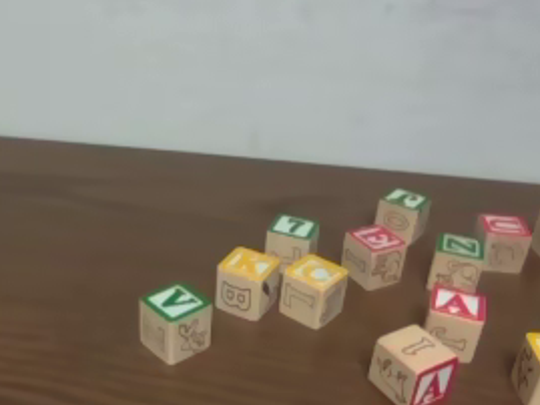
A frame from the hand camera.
What width must the gripper clear to close on the green-lettered cube at pixel x=175, y=313?
1: 3.9 centimeters
2: 5.9 centimeters
1
